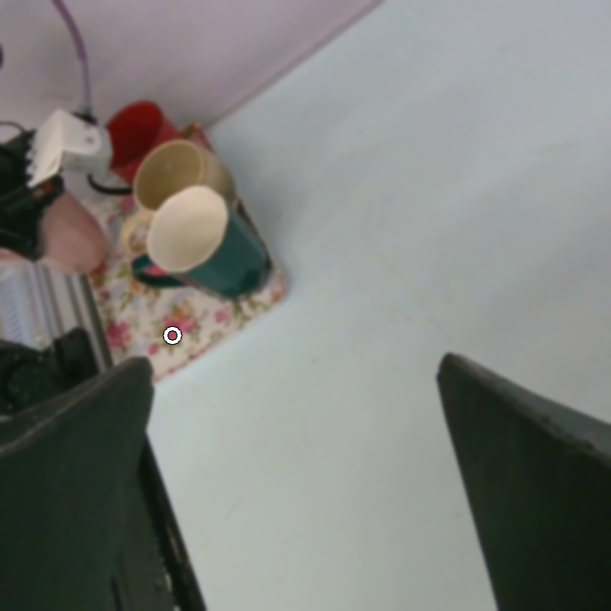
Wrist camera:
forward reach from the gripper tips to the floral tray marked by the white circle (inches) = 9.4
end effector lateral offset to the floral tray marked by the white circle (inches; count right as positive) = -5.4
